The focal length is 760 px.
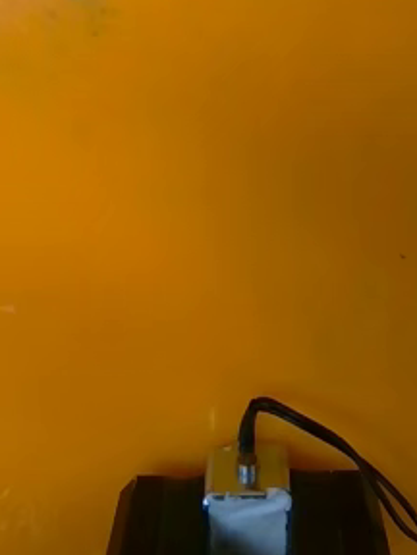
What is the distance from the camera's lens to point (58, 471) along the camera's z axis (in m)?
0.11

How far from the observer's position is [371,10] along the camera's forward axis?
0.09 m

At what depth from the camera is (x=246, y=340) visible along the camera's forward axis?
0.10 meters

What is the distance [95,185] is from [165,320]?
20 millimetres

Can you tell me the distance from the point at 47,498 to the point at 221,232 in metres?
0.04

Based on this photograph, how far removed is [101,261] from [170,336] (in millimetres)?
14

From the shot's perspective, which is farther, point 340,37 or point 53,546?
point 53,546

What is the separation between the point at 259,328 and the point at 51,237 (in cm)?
3.0

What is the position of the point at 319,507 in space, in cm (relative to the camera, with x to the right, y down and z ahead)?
(1.4, 2.8, 10.0)

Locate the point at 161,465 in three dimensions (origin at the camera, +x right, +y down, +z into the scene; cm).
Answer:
(-0.6, 2.5, 11.0)

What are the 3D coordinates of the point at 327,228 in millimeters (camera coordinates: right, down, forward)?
(15, -6, 97)

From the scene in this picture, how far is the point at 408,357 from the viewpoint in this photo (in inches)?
4.04

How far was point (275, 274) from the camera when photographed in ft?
0.33

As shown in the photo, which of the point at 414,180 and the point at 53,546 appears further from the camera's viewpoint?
the point at 53,546

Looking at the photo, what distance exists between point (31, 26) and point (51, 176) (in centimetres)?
1.9

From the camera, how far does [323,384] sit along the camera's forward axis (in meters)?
0.10

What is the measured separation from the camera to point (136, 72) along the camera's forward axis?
92mm

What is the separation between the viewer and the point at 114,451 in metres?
0.11

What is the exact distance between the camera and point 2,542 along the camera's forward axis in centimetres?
11.5

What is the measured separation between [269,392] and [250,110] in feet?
0.12
